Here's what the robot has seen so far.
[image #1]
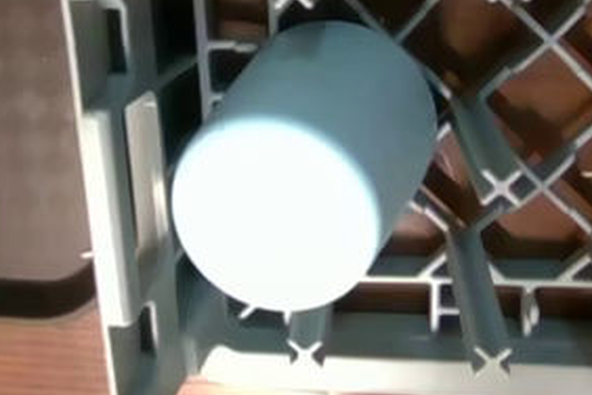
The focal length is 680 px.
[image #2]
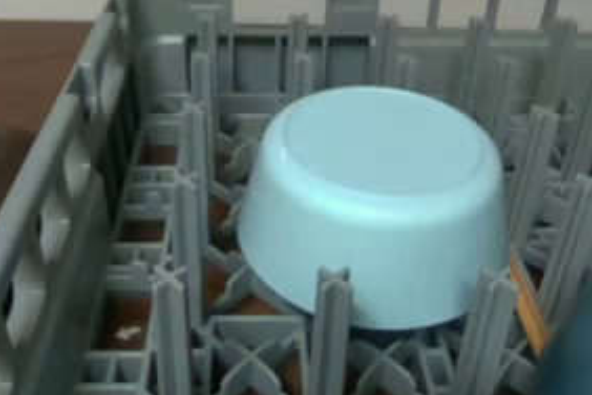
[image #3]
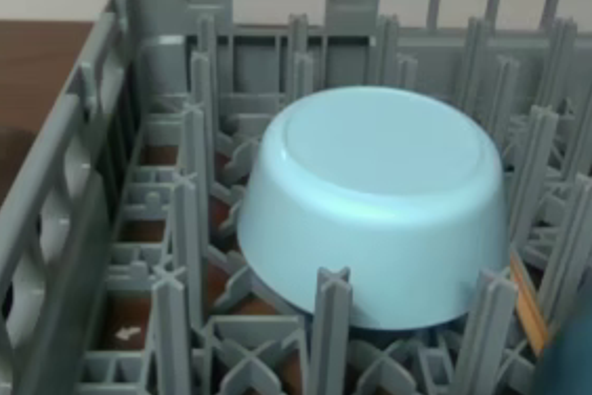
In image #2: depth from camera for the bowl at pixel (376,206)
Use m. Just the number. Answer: 0.243
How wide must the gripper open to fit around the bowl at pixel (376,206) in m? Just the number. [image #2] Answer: 0.104
